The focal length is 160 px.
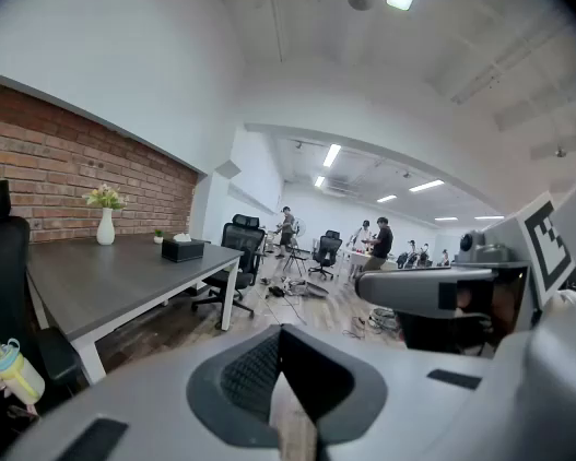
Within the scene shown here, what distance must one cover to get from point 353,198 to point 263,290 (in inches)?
171.52

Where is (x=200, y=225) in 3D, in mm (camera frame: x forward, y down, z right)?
(1691, -68, -964)

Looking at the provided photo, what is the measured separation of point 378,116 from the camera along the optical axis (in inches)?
63.96

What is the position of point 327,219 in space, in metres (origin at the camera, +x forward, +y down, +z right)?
(5.376, -0.386, 1.291)

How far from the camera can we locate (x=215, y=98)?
1.386 meters

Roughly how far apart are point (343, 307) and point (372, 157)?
11.164ft

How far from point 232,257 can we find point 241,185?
1805 millimetres

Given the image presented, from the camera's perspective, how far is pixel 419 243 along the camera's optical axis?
16.526 feet

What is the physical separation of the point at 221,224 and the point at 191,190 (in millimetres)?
608

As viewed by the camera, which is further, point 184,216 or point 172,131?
point 184,216

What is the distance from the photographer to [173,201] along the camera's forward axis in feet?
4.536

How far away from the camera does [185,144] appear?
1.205 m

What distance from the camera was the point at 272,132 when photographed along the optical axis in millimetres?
1890

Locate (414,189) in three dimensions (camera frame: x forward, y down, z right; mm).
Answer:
(4128, -1249, 3649)

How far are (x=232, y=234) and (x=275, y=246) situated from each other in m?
2.996

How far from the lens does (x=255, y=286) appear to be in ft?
7.881

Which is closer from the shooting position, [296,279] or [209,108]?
[209,108]

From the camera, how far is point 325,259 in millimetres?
3699

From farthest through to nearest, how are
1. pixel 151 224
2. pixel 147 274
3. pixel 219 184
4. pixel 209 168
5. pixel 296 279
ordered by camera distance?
1. pixel 296 279
2. pixel 219 184
3. pixel 209 168
4. pixel 151 224
5. pixel 147 274

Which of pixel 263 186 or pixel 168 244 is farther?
pixel 263 186

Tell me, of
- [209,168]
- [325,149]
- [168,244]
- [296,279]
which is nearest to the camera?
[168,244]

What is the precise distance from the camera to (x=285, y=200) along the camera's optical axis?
5.470 m

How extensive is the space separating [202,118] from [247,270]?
164.7cm
